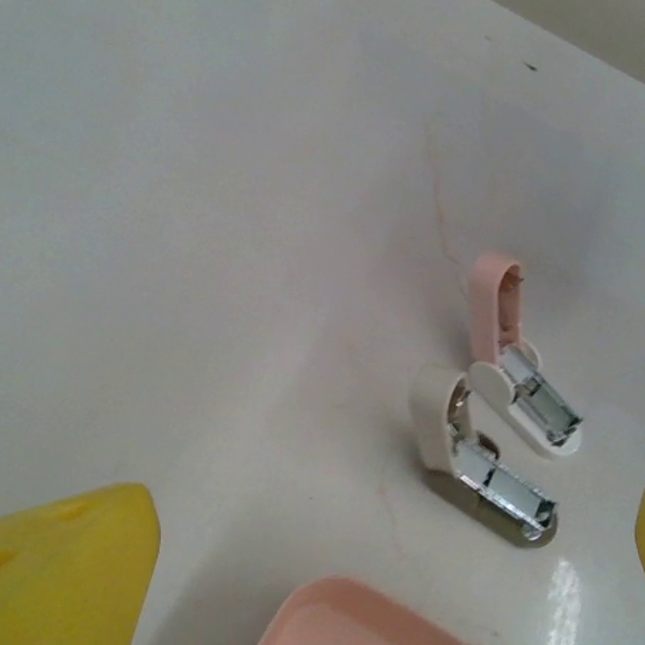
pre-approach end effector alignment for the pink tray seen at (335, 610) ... left by 23 millimetres, down by 134 millimetres
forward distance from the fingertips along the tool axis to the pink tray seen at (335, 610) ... 77 millimetres
